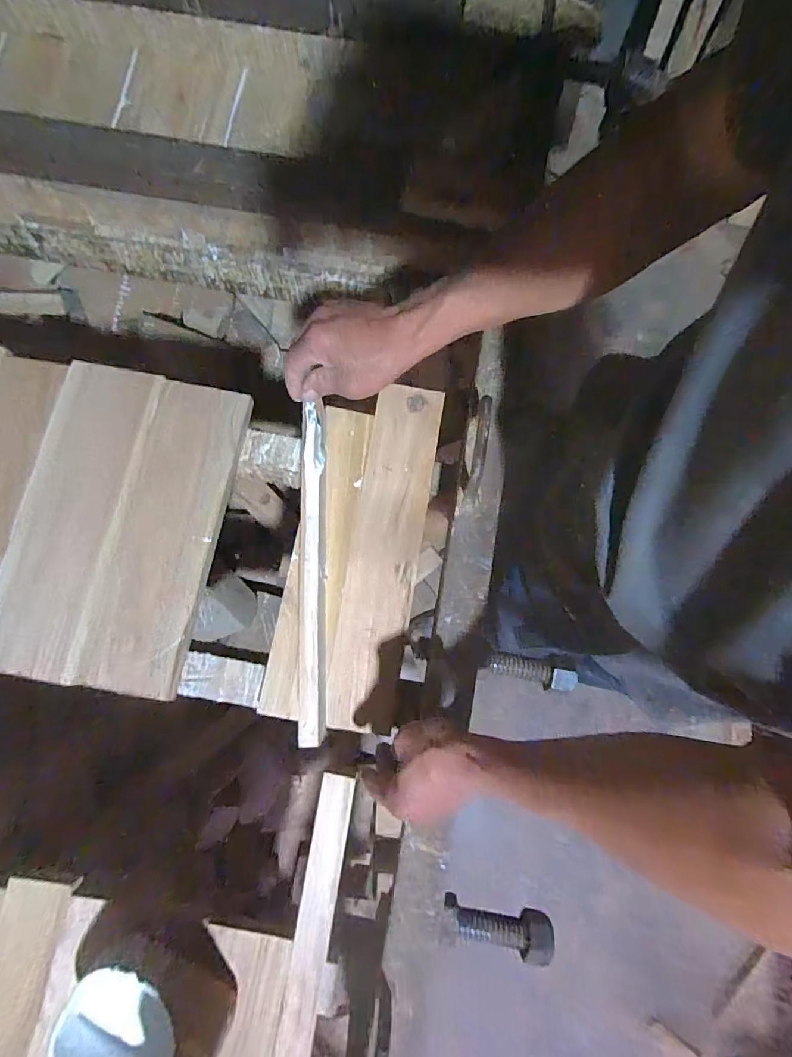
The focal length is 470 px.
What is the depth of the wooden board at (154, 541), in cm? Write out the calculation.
Endpoints: (200, 388), (119, 692)
Physical span ≈ 39.6 cm
Apparent span = √((200 - 119)² + (692 - 388)²) = 315 px
Depth = focal length × physical span / apparent span = 470 × 39.6 / 315 = 59.1 cm
